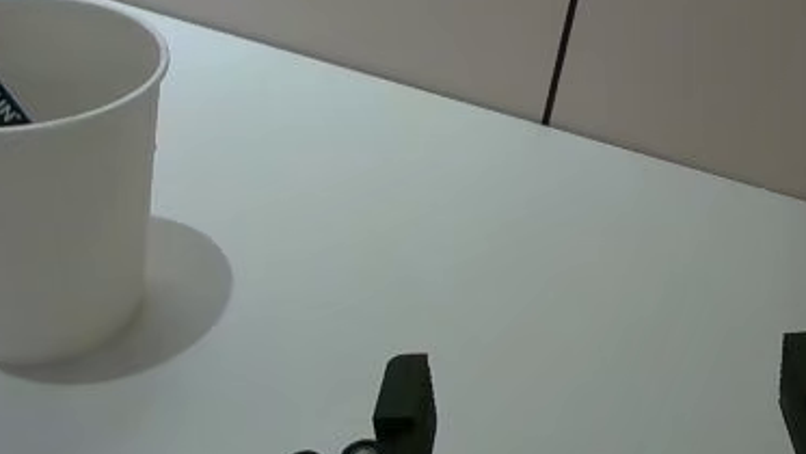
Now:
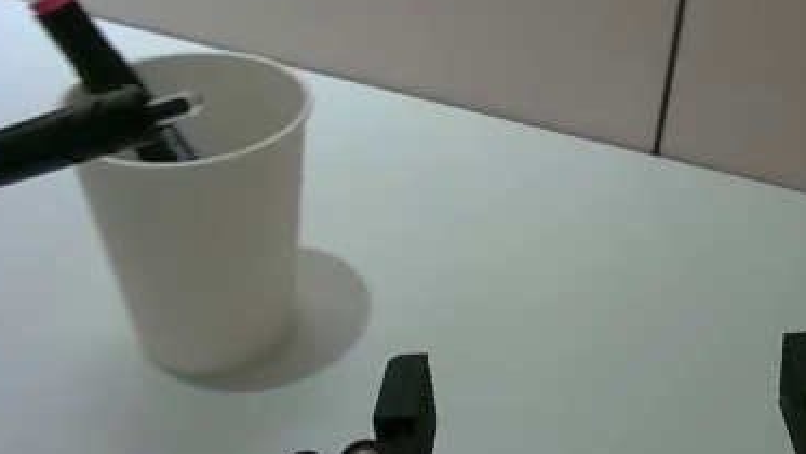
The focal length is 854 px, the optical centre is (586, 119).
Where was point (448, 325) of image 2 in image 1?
[330, 303]
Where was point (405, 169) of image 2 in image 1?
[275, 133]
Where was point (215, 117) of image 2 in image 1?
[52, 72]
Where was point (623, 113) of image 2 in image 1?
[513, 82]
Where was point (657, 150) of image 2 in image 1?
[547, 119]
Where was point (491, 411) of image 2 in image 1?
[369, 400]
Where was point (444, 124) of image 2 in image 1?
[320, 84]
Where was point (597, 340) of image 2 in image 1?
[483, 321]
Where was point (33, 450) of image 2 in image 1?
out of view
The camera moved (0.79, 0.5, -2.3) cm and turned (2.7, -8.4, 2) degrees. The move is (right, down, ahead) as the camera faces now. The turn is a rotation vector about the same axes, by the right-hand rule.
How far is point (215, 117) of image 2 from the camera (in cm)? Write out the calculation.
Match in image 1: (52, 72)
Lens distortion: small
Without the rotation = (52, 72) rotated by (-2.7, 8.4, -2) degrees = (212, 130)
Parallax in y = 130 - 117 = 13 px
Pixels from centre = 130 - 119 = 11 px
Depth = (focal length * move down - pixels from centre * move ahead) / parallax = (854 * 0.5 - 11 * (-2.3)) / 13 = (427 - (-25.3)) / 13 = 452.3 / 13 = 34.8 cm
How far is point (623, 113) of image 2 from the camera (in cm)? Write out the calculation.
Match in image 1: (513, 82)
Lens distortion: small
Without the rotation = (513, 82) rotated by (-2.7, 8.4, -2) degrees = (638, 123)
Parallax in x = 638 - 623 = 15 px
Pixels from centre = 638 - 586 = 52 px
Depth = (focal length * move right - pixels from centre * move ahead) / parallax = (854 * 0.79 - 52 * (-2.3)) / 15 = (674.66 - (-119.6)) / 15 = 794.26 / 15 = 53.0 cm
